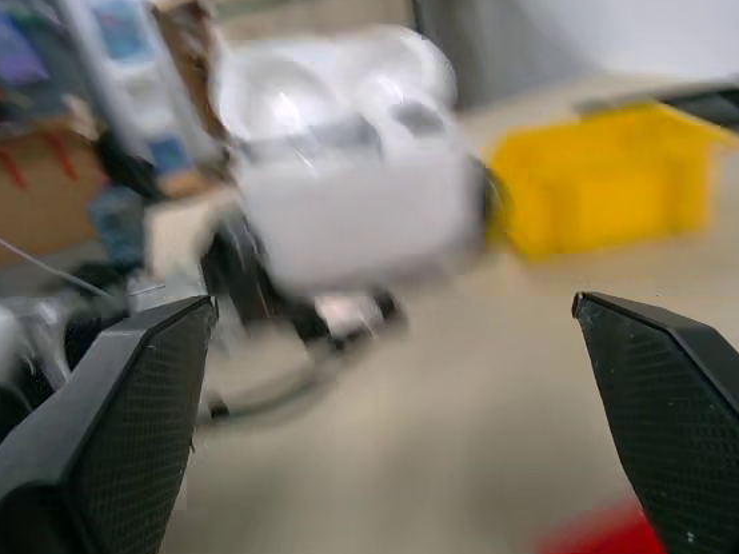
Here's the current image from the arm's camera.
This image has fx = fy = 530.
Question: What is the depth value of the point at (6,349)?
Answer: Approximately 284 mm

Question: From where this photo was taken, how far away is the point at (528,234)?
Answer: Approximately 414 mm

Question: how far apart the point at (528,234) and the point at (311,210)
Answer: Approximately 324 mm

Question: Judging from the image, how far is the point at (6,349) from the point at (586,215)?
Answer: Approximately 397 mm

